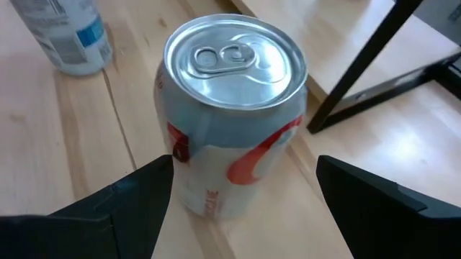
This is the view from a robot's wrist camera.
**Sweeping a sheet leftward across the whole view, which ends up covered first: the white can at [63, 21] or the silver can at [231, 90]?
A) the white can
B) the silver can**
B) the silver can

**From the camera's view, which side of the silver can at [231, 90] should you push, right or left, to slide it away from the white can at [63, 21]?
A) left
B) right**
A) left

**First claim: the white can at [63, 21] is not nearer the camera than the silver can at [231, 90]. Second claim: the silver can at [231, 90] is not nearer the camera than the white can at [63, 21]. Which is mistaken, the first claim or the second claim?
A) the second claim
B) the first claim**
A) the second claim

